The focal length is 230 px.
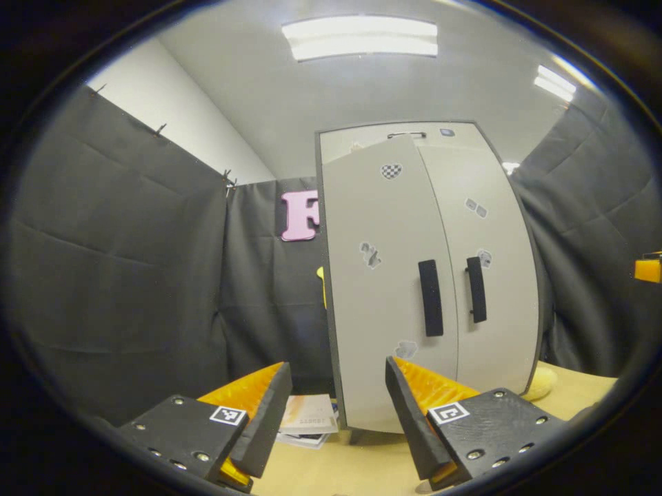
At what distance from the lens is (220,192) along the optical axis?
1.10m

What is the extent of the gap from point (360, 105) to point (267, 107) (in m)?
0.84

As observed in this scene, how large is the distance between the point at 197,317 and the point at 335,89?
1.98 meters

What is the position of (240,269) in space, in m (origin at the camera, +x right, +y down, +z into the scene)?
(-0.394, 0.103, 0.896)

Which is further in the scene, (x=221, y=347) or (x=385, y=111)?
(x=385, y=111)

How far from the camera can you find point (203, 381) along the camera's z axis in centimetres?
69.7

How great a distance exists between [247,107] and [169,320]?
2050 millimetres

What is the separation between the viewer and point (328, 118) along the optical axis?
1688 millimetres

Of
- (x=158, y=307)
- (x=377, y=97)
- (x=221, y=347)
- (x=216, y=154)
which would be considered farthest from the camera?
(x=216, y=154)

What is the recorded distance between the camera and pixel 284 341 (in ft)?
2.55

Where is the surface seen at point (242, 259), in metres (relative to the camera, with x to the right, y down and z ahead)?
(-0.388, 0.056, 0.909)

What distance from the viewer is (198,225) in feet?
3.12

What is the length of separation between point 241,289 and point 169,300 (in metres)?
0.33

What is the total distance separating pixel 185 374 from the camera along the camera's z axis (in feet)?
2.09

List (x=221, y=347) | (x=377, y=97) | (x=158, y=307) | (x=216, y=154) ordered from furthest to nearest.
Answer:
(x=216, y=154) > (x=377, y=97) > (x=221, y=347) > (x=158, y=307)

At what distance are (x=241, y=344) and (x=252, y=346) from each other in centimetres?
5.7

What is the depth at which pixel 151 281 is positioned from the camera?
644mm

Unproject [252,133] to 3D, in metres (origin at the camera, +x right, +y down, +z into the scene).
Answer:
(-0.829, -1.378, 1.944)

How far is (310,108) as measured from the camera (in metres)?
1.57

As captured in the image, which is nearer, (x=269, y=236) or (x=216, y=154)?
(x=269, y=236)

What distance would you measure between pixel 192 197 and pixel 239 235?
353 millimetres

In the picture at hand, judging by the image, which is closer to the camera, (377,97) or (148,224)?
(148,224)

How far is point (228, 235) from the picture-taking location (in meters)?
0.96
